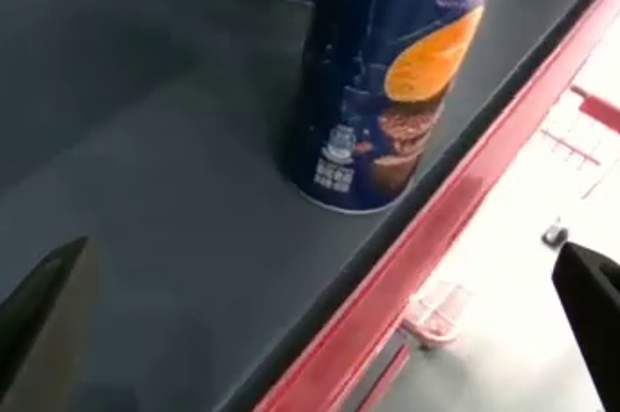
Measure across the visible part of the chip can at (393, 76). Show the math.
Physical span: about 5.7 cm
Opposite edges: (304, 55), (447, 89)
Span in pixels = sqrt((447 - 304)^2 + (89 - 55)^2) = 147 px
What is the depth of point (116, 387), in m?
0.211
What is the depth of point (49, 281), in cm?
10.4
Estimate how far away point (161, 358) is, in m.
0.218
